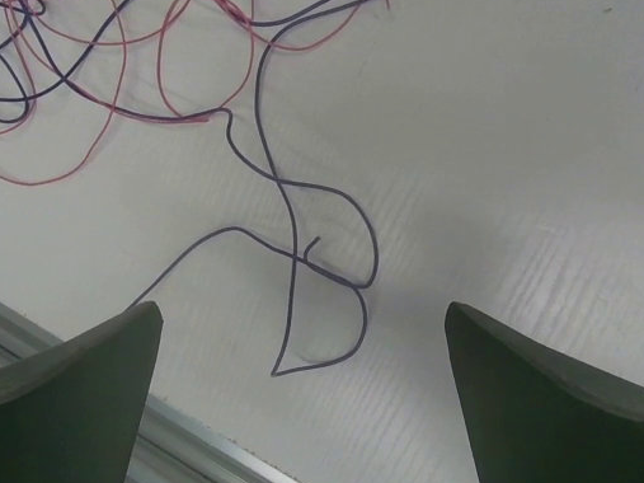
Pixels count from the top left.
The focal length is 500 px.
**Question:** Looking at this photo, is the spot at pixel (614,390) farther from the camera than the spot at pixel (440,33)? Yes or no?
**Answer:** no

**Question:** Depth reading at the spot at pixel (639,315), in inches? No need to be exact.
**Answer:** about 9 inches

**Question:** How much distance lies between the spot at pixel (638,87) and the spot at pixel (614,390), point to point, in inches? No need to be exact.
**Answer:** about 7 inches

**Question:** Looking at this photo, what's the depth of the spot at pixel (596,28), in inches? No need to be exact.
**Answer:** about 9 inches

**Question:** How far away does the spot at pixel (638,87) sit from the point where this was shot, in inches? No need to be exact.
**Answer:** about 9 inches

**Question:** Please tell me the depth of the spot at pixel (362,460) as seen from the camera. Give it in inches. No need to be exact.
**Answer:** about 10 inches

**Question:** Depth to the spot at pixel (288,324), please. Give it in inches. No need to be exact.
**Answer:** about 10 inches

